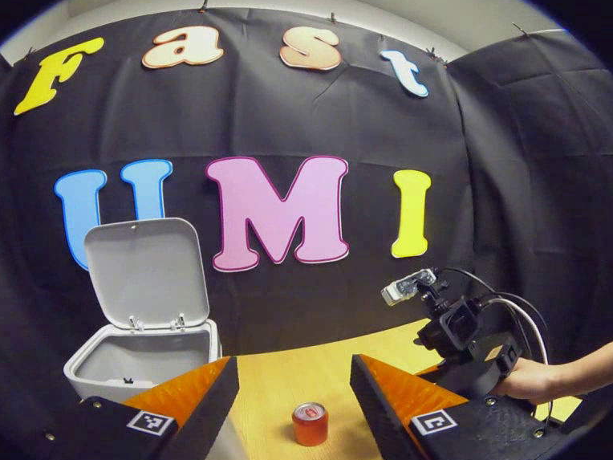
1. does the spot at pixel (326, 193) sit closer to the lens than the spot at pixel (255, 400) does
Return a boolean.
False
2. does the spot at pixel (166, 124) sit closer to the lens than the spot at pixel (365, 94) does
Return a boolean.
True
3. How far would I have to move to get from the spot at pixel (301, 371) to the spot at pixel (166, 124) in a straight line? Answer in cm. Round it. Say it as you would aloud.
Eighty-two centimetres.
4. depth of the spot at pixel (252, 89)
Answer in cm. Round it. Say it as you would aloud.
Fifty-nine centimetres.
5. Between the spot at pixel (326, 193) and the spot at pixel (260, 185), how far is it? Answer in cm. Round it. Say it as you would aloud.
Seventeen centimetres.
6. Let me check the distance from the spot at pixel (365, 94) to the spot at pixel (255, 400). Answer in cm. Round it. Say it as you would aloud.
One hundred centimetres.
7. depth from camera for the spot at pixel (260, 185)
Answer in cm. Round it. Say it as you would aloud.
Sixty-one centimetres.
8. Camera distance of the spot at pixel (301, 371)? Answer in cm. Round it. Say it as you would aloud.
Sixty centimetres.
